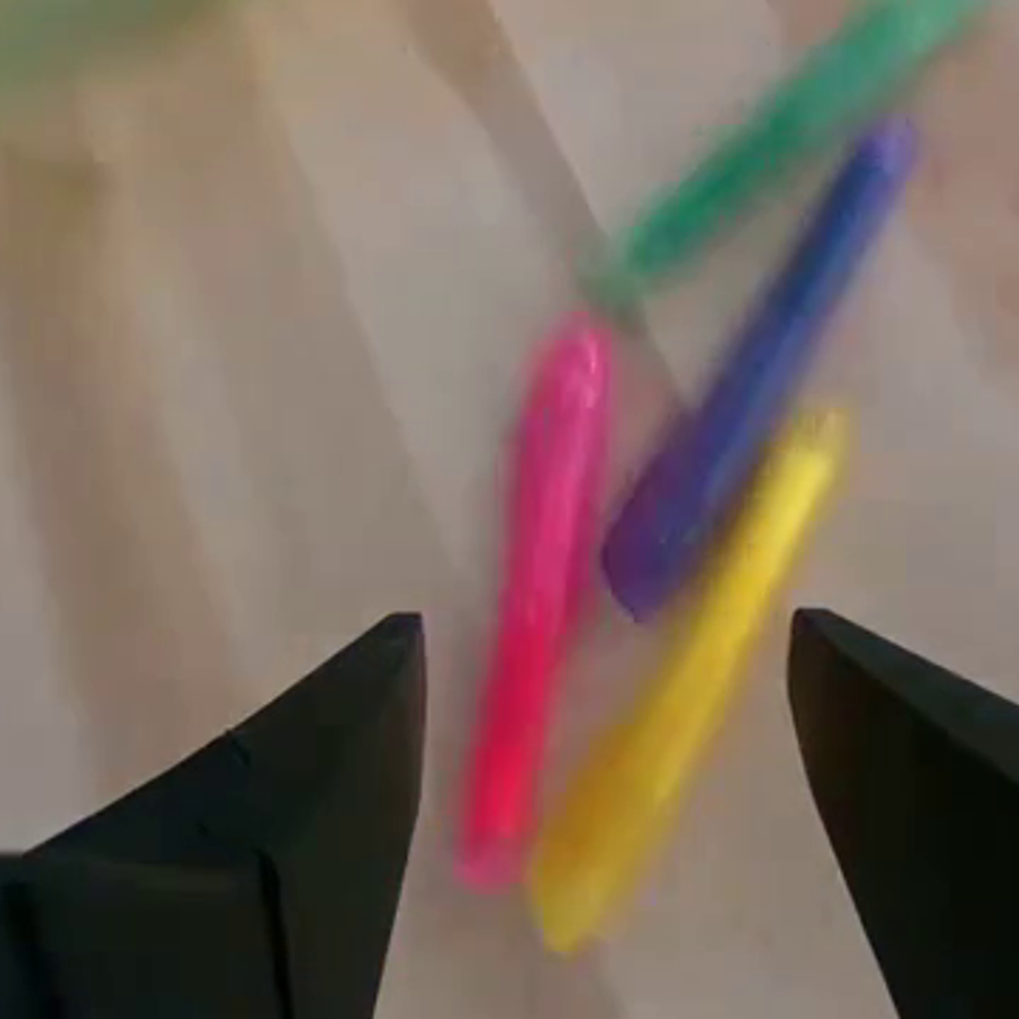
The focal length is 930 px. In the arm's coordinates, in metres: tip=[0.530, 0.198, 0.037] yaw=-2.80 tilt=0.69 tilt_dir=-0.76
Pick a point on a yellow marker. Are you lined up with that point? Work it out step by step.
Yellow marker: at (615, 819)
Spot straight below the gripper: (682, 676)
Gap right in the image ≈ -0.011 m
Gap up in the image ≈ -0.021 m
Image right, in the arm's axes = (cos(yaw), sin(yaw)) = (cos(-2.80), sin(-2.80)) = (-0.942, -0.335)
Image up, in the arm's axes = (-sin(yaw), cos(yaw)) = (0.335, -0.942)
Move = gap right × image right + gap up × image up = -0.011 × (-0.942, -0.335) + (-0.021) × (0.335, -0.942) = (0.003, 0.023) m
Target = tip + move = (0.530, 0.198) + (0.003, 0.023) = (0.533, 0.221) m
Length of the move = √(0.003² + 0.023²) = 0.023 m
Lined up (within 0.02 m)? 0.023 ≥ 0.02, so no
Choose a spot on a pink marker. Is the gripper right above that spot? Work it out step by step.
Pink marker: at (553, 522)
Spot straight below the gripper: (682, 676)
Gap right in the image ≈ -0.020 m
Gap up in the image ≈ 0.025 m
Image right, in the arm's axes = (cos(yaw), sin(yaw)) = (cos(-2.80), sin(-2.80)) = (-0.942, -0.335)
Image up, in the arm's axes = (-sin(yaw), cos(yaw)) = (0.335, -0.942)
Move = gap right × image right + gap up × image up = -0.020 × (-0.942, -0.335) + 0.025 × (0.335, -0.942) = (0.027, -0.017) m
Target = tip + move = (0.530, 0.198) + (0.027, -0.017) = (0.557, 0.181) m
Length of the move = √(0.027² + (-0.017)²) = 0.032 m
Lined up (within 0.02 m)? 0.032 ≥ 0.02, so no
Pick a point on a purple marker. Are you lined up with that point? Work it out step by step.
Purple marker: at (686, 493)
Spot straight below the gripper: (682, 676)
Gap right in the image ≈ 0.002 m
Gap up in the image ≈ 0.028 m
Image right, in the arm's axes = (cos(yaw), sin(yaw)) = (cos(-2.80), sin(-2.80)) = (-0.942, -0.335)
Image up, in the arm's axes = (-sin(yaw), cos(yaw)) = (0.335, -0.942)
Move = gap right × image right + gap up × image up = 0.002 × (-0.942, -0.335) + 0.028 × (0.335, -0.942) = (0.007, -0.027) m
Target = tip + move = (0.530, 0.198) + (0.007, -0.027) = (0.537, 0.171) m
Length of the move = √(0.007² + (-0.027)²) = 0.028 m
Lined up (within 0.02 m)? 0.028 ≥ 0.02, so no
